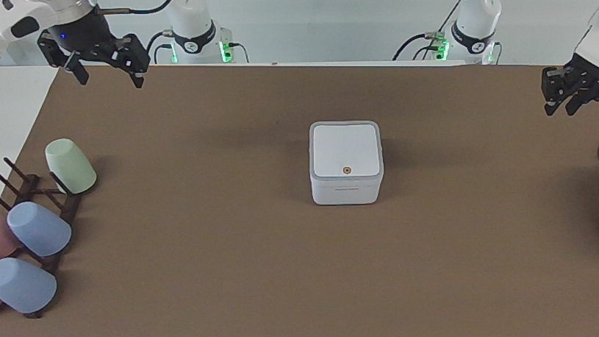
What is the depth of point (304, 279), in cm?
89.7
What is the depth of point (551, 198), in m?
1.01
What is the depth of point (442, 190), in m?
1.02
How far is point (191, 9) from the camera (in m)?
1.21
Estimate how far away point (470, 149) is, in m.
1.09
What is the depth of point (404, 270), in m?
0.91
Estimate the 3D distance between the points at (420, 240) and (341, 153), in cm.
24.9
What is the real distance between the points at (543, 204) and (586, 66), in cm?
42.4
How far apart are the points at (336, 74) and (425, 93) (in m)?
0.24
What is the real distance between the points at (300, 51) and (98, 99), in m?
1.03
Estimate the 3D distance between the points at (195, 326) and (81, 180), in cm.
40.5
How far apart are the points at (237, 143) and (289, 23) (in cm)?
96.4
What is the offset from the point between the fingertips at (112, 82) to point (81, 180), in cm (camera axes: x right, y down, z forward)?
-17.3, 17.7, 21.9
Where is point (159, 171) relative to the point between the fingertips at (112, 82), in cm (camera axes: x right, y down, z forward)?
-3.6, 16.1, 29.1
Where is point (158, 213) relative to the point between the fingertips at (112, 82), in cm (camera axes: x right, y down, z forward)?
-1.3, 24.7, 22.8
